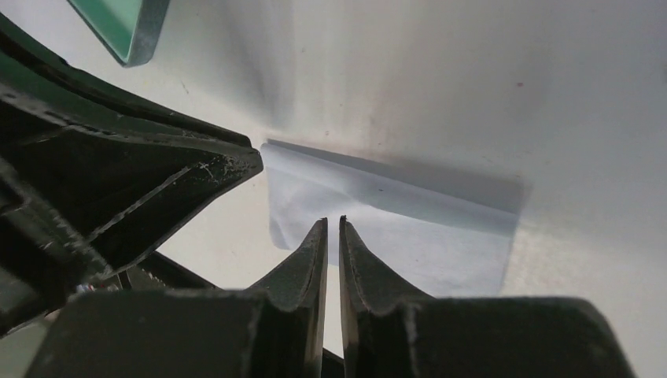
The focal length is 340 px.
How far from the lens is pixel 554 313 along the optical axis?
0.032 metres

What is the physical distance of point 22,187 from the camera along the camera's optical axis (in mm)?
95

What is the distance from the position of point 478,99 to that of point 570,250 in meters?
0.070

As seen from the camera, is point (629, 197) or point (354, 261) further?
point (629, 197)

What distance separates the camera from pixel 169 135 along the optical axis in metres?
0.127

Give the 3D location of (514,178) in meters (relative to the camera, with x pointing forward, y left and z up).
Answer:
(0.134, -0.071, 0.004)

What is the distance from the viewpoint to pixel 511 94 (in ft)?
0.405

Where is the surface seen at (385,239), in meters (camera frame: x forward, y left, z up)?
(0.179, -0.026, -0.027)

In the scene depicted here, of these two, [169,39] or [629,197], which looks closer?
[629,197]

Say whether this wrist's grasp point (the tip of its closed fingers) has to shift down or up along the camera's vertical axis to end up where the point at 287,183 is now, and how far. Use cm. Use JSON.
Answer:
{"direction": "up", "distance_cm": 2.0}

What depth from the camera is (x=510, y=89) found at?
0.123 metres

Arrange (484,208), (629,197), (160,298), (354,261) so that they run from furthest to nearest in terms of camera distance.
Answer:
(484,208) → (629,197) → (354,261) → (160,298)

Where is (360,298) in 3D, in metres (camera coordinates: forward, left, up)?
(0.069, -0.005, -0.022)

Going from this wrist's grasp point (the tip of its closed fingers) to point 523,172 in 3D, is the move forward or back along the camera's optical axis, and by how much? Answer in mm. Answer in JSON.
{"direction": "back", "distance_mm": 18}

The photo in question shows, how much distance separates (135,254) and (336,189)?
97 millimetres

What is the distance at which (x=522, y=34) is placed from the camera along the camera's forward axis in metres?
0.115

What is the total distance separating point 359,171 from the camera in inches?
6.73

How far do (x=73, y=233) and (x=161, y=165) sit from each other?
0.037m

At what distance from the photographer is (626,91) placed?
0.106 meters

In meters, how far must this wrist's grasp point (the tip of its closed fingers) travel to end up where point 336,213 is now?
0.040

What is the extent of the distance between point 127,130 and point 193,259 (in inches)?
8.28

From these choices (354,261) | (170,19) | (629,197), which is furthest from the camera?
(170,19)

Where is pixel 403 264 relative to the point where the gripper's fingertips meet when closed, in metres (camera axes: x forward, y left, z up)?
(0.029, -0.037, -0.023)

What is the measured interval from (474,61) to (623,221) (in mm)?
79

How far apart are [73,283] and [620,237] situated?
0.658 ft

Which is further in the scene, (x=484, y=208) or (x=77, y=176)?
(x=484, y=208)

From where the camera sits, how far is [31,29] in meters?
0.289
